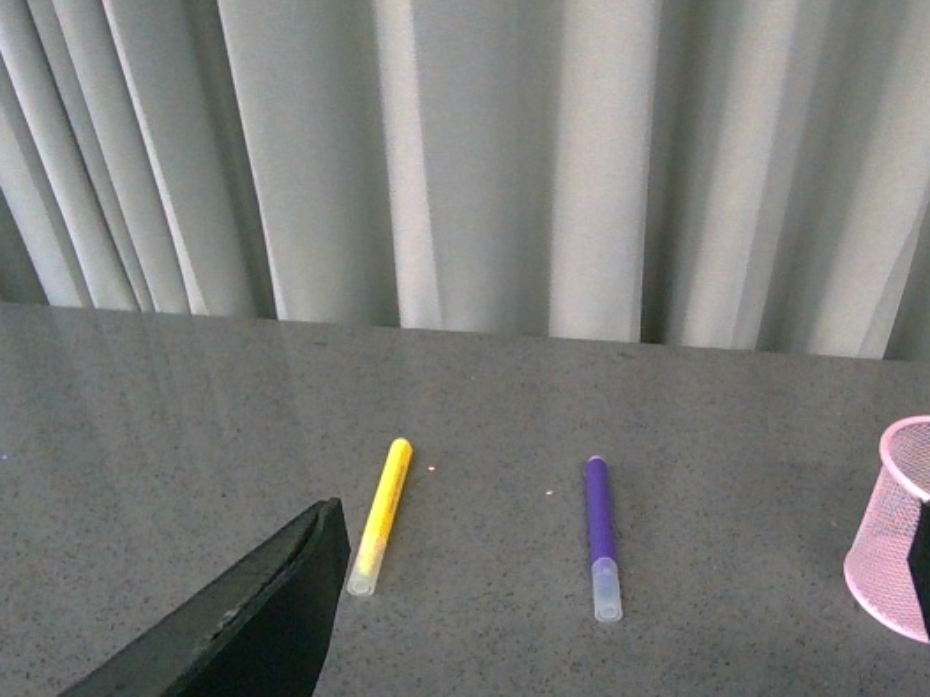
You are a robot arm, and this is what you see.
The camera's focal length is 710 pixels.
Operator: What lateral offset do the fingertips have to make up to be aligned with the yellow marker?
[A] right: 11.5 cm [B] left: 11.5 cm
Robot: B
Operator: How much does the wrist need to advance for the fingertips to be even with the purple pen?
[A] 24.8 cm [B] 50.7 cm
Robot: A
Operator: What's the distance to the yellow marker from the camera position?
[A] 26.9 cm [B] 43.9 cm
Robot: B
Operator: Determine, in the wrist camera frame, whether the TCP must shift up or down to point straight at the purple pen.
[A] down [B] up
Robot: A
